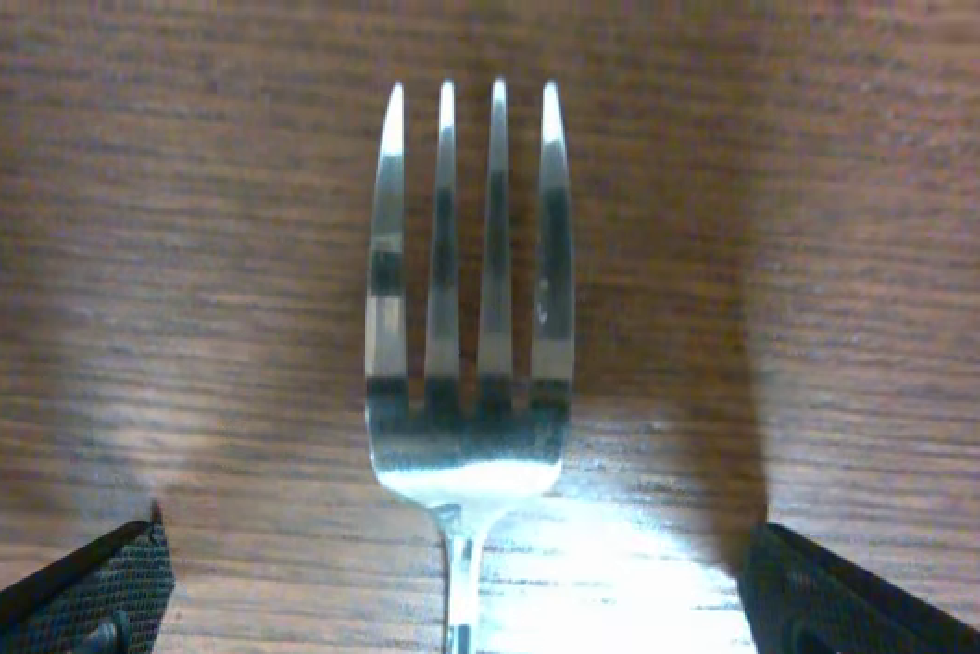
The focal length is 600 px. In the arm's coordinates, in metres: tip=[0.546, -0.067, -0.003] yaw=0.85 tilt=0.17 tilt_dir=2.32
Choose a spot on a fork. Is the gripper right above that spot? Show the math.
Fork: at (467, 462)
Where the gripper would land: (447, 546)
Offset right in the picture ~ 0.003 m
Offset up in the picture ~ 0.018 m
Picture right, in the arm's axes = (cos(yaw), sin(yaw)) = (cos(0.85), sin(0.85)) = (0.660, 0.751)
Picture up, in the arm's axes = (-sin(yaw), cos(yaw)) = (-0.751, 0.660)
Move = offset right * picture right + offset up * picture up = 0.003 * (0.660, 0.751) + 0.018 * (-0.751, 0.660) = (-0.012, 0.014) m
Goal = tip + move = (0.546, -0.067) + (-0.012, 0.014) = (0.534, -0.053) m
Length of the move = sqrt((-0.012)**2 + 0.014**2) = 0.018 m
Lined up (within 0.02 m)? 0.018 < 0.02, so yes
